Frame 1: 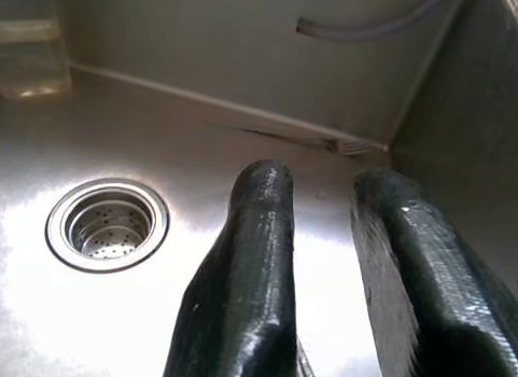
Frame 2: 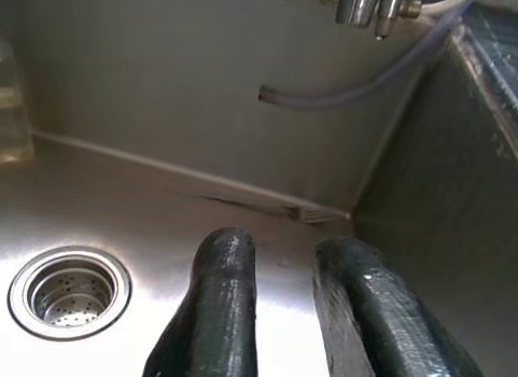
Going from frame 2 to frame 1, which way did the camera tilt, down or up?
down
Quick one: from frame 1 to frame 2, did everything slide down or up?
down
